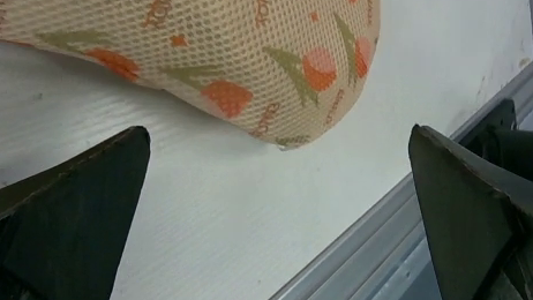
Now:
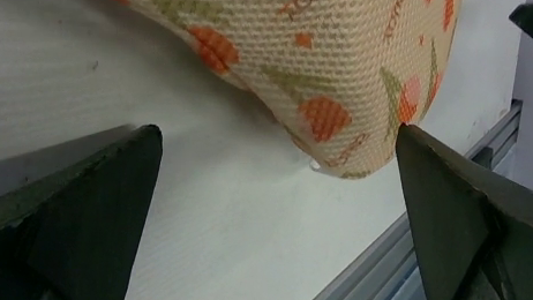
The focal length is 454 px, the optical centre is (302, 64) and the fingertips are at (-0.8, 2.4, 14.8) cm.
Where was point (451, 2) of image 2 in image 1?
out of view
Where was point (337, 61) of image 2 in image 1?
[214, 50]
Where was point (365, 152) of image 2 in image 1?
[285, 119]
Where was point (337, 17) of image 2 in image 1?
[196, 18]
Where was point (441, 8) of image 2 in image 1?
out of view
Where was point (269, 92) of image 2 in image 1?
[172, 85]
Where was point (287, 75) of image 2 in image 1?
[180, 70]
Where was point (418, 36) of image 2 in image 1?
[307, 14]
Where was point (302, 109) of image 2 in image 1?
[205, 93]
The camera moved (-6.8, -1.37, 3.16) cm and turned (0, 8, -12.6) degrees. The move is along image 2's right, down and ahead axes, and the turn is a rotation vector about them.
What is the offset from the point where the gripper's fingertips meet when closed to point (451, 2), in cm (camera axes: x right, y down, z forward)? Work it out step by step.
Same point in image 1: out of view, so can't triangulate
Depth: about 20.8 cm
Right of the camera = (x - centre x) * depth / focal length = (451 - 302) * 20.8 / 454 = 6.8 cm
Down from the camera = (y - centre y) * depth / focal length = (2 - 64) * 20.8 / 454 = -2.8 cm
Offset = (right, down, depth) - fingertips = (6.8, -2.8, 20.8) - (-0.8, 2.4, 14.8) = (7.6, -5.2, 6.0) cm
If I closed now, would that point be between the fingertips? no
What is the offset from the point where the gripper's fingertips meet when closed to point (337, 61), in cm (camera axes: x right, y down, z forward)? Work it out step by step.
Same point in image 1: (214, 50)
Lens distortion: small
Corrected for the turn = (214, 50) rotated by (0, -8, 12.6) degrees = (152, 23)
Parallax in x = 152 - 337 = -185 px
Pixels from centre = 152 - 302 = -150 px
Depth = (focal length * move right - pixels from centre * move ahead) / parallax = (454 * (-6.8) - (-150) * 3.16) / (-185) = (-3087.2 - (-474)) / (-185) = -2613.2 / (-185) = 14.1 cm
Right of the camera = (x - centre x) * depth / focal length = (337 - 302) * 14.1 / 454 = 1.1 cm
Down from the camera = (y - centre y) * depth / focal length = (61 - 64) * 14.1 / 454 = -0.1 cm
Offset = (right, down, depth) - fingertips = (1.1, -0.1, 14.1) - (-0.8, 2.4, 14.8) = (1.9, -2.5, -0.7) cm
If I closed now, would that point be between the fingertips? no
